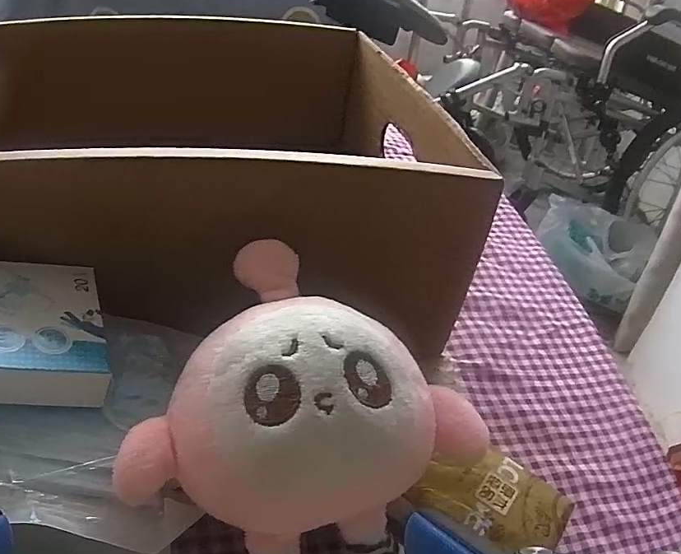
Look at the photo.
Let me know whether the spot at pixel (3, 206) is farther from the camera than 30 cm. no
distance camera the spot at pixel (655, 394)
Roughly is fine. 107 cm
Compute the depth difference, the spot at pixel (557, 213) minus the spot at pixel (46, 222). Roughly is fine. 109 cm
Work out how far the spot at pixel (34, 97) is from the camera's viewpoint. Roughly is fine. 46 cm
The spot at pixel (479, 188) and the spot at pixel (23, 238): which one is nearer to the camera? the spot at pixel (23, 238)
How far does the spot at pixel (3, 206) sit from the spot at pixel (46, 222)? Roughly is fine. 2 cm
